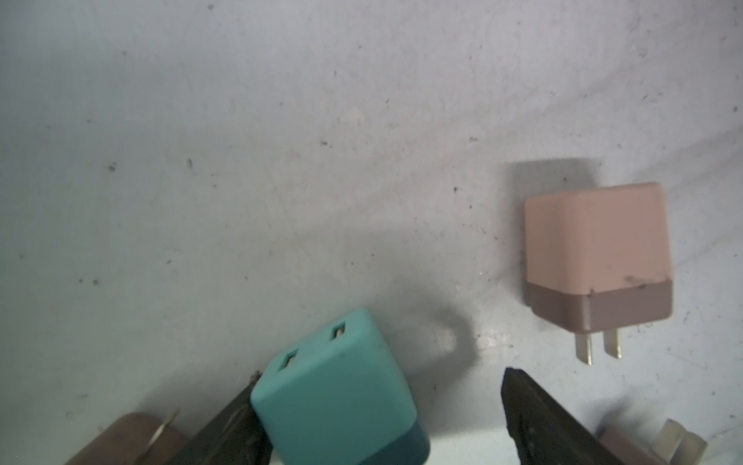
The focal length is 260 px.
> How far from the tips of my gripper is the pinkish-tan plug near (594, 248)? Roughly is fine.
Roughly 83 mm
> Let me know the depth of the boxy teal plug near (337, 398). Roughly is fine.
Roughly 70 mm
> In which direction and by how much should the end effector translate sideways to align with the boxy teal plug near (337, 398)? Roughly is fine.
Left: 12 mm
